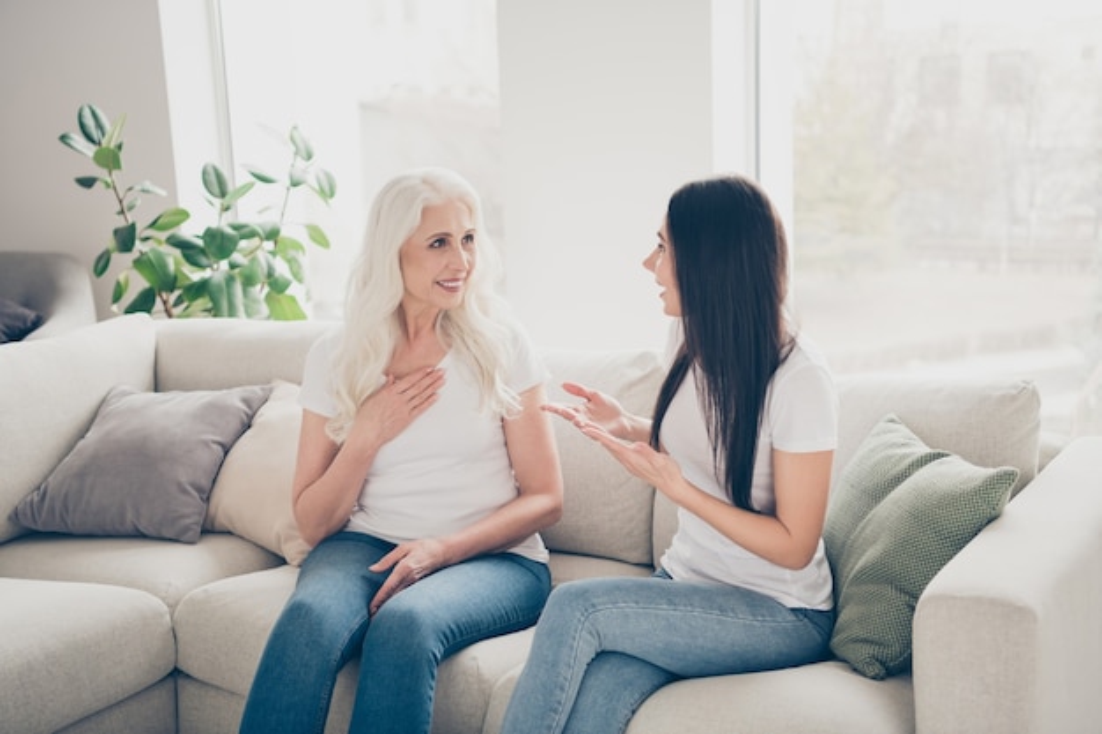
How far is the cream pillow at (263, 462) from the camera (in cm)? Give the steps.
Opposite edges: (283, 381), (292, 565)
Physical span ≈ 39.8 cm
Apparent span = √((292 - 283)² + (565 - 381)²) = 184 px
Focal length ≈ 1190 px
Distance from the camera = focal length · physical span / apparent span = 1190 · 39.8 / 184 = 257.4 cm
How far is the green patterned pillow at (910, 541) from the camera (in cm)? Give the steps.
Opposite edges: (958, 456), (837, 659)
Physical span ≈ 35.8 cm
Apparent span = √((958 - 837)² + (659 - 456)²) = 236 px
Distance from the camera = focal length · physical span / apparent span = 1190 · 35.8 / 236 = 180.5 cm
